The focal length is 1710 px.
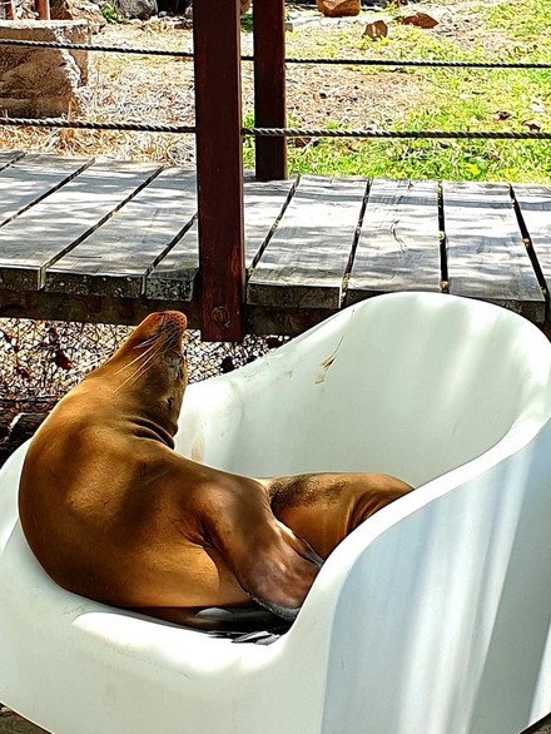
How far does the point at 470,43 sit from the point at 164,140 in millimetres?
4225

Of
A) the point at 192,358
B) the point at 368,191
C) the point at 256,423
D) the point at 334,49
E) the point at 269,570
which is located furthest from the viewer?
the point at 334,49

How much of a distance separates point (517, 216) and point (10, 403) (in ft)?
5.88

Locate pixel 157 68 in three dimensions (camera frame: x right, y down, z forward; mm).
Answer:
(-813, -2051, 11637)

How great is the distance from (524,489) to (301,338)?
81 cm

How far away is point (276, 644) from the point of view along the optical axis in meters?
2.66

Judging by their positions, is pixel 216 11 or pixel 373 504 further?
pixel 216 11

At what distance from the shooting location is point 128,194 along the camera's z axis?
486 cm

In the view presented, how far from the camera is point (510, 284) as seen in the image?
3.96 m

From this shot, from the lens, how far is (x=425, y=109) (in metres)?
10.0

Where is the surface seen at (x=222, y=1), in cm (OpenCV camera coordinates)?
(-12, -84, 389)

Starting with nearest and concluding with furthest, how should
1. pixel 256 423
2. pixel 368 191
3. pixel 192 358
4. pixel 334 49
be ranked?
pixel 256 423 → pixel 368 191 → pixel 192 358 → pixel 334 49

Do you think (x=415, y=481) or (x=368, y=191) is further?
(x=368, y=191)

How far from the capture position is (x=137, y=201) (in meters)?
4.78

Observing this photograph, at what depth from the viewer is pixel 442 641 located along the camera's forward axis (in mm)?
2809

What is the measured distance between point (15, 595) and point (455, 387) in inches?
37.5

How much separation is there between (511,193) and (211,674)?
8.58 feet

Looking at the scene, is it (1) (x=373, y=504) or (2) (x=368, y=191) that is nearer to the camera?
(1) (x=373, y=504)

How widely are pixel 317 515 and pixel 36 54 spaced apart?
6.81 meters

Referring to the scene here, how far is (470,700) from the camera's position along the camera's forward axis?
9.55 ft

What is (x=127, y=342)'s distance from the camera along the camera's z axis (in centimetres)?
338

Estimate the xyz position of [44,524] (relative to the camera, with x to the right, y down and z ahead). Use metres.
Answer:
(-0.41, 0.28, 3.04)

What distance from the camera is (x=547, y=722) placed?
3.57 metres
